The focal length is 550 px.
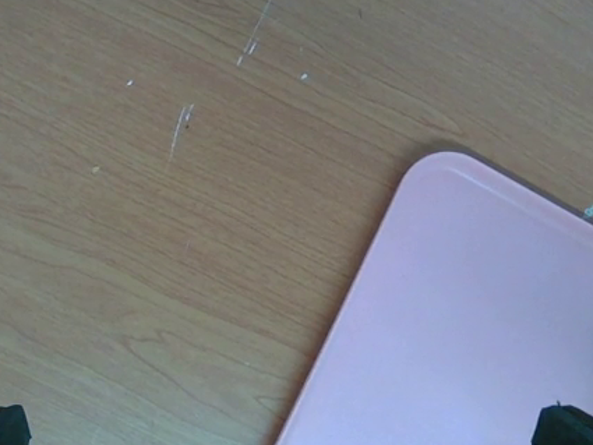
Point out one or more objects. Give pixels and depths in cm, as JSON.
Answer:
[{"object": "wood-grain table", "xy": [116, 257], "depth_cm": 30.8}, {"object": "pink tray", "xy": [493, 367], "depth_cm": 33.9}]

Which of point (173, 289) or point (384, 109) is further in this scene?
point (384, 109)

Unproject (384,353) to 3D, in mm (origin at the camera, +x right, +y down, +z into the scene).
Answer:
(53, 79, 328)

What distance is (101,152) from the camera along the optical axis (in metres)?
0.312

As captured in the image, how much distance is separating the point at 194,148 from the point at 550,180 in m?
0.229

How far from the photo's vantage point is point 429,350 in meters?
0.333

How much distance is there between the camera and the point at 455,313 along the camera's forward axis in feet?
1.109

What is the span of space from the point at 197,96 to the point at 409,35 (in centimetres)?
14.0

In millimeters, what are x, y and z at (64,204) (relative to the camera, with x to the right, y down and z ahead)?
(-132, -10, 306)

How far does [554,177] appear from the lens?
0.360m

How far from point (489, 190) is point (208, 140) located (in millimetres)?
177

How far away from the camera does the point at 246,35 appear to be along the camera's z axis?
13.12 inches

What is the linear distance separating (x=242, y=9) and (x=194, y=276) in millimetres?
164

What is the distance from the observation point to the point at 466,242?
0.343m

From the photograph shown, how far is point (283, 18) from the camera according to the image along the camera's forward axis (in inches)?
13.32

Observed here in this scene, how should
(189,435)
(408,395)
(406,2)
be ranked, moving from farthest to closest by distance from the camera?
(406,2), (408,395), (189,435)

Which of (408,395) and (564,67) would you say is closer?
(408,395)

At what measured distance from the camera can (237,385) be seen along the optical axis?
31.3cm
